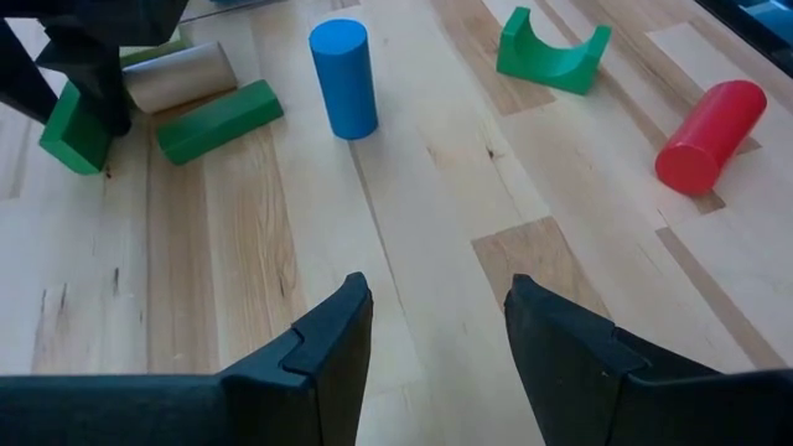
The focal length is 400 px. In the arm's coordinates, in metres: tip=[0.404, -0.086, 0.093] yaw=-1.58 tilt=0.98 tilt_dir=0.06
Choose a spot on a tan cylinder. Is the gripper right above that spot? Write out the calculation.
Tan cylinder: at (180, 76)
Spot straight below the gripper: (443, 378)
Error right in the picture ≈ -0.152 m
Error up in the picture ≈ 0.174 m
Picture right, in the arm's axes = (cos(yaw), sin(yaw)) = (cos(-1.58), sin(-1.58)) = (-0.009, -1.000)
Picture up, in the arm's axes = (-sin(yaw), cos(yaw)) = (1.000, -0.009)
Move = error right * picture right + error up * picture up = -0.152 * (-0.009, -1.000) + 0.174 * (1.000, -0.009) = (0.175, 0.150) m
Goal = tip + move = (0.404, -0.086) + (0.175, 0.150) = (0.579, 0.064) m
Distance to move = sqrt(0.175^2 + 0.150^2) = 0.230 m
Lined up (within 0.02 m)? 0.230 >= 0.02, so no
